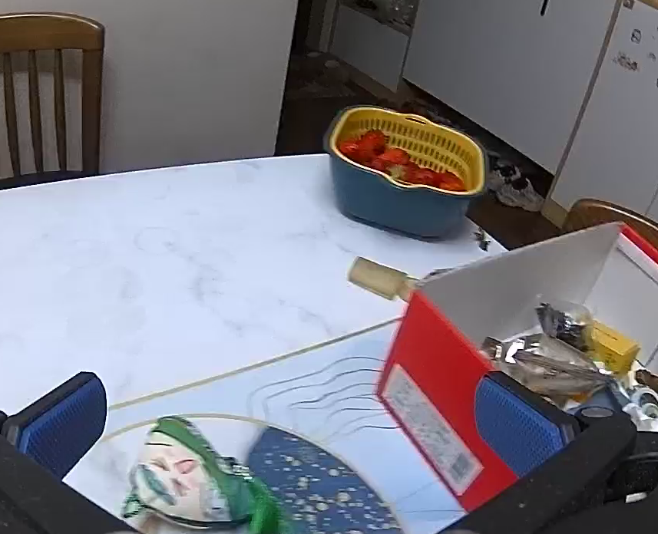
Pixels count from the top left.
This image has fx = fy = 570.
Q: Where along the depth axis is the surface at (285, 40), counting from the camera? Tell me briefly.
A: Somewhere near 138.5 cm.
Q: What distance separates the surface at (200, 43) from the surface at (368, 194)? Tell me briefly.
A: Around 88.3 cm, point to point.
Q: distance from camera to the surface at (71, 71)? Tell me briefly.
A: Approximately 105.2 cm.
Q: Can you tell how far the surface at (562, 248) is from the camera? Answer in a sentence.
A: The depth is 46.8 cm.
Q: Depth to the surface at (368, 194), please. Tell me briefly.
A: 57.3 cm.
